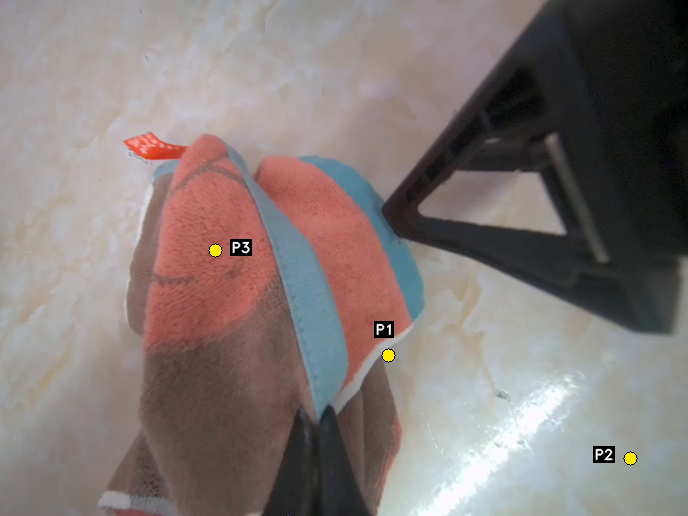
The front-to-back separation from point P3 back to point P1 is 6.4 cm.
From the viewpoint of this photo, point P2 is 13.9 cm away.
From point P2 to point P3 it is 19.1 cm.
